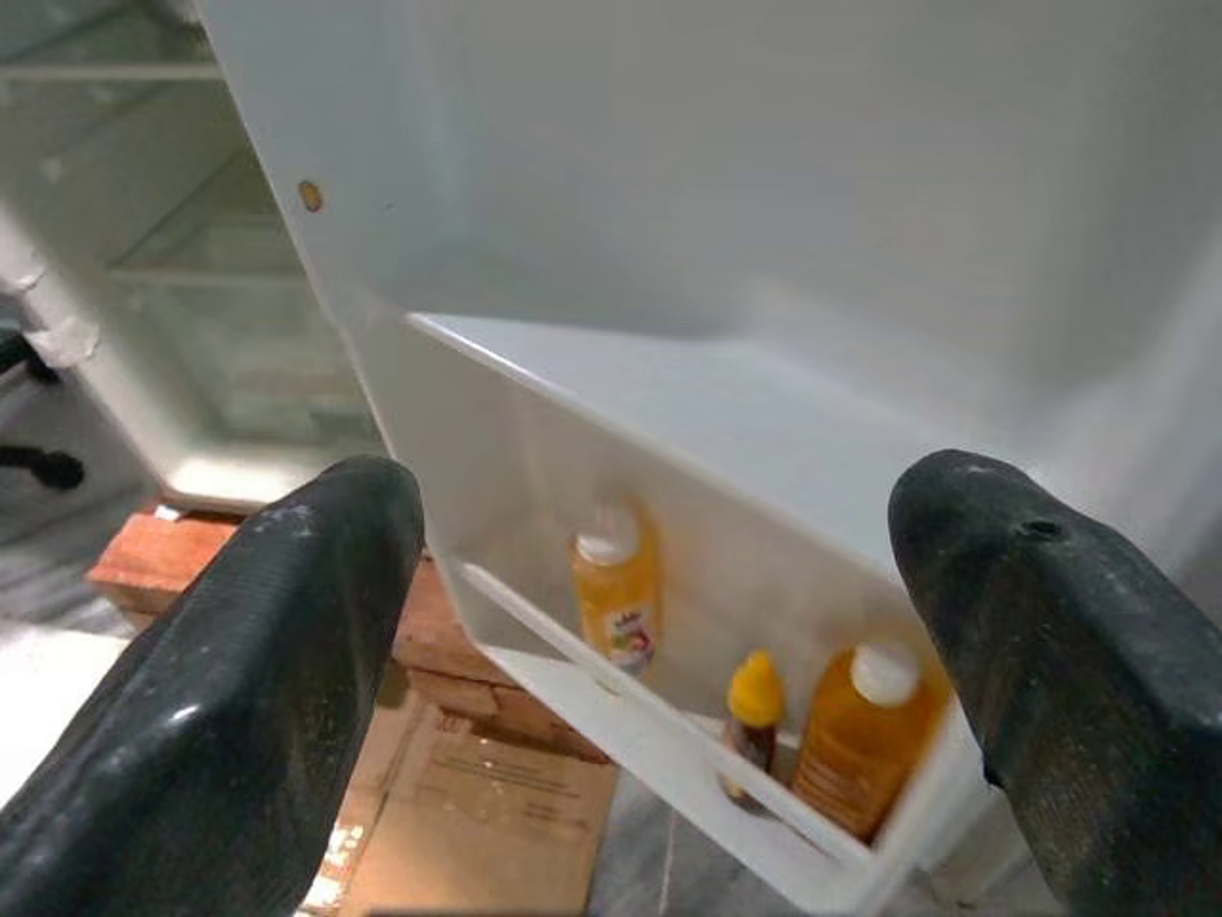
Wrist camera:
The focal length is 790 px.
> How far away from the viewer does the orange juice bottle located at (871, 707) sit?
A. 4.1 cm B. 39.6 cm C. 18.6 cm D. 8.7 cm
B. 39.6 cm
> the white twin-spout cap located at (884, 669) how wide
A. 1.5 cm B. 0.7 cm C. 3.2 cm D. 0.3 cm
C. 3.2 cm
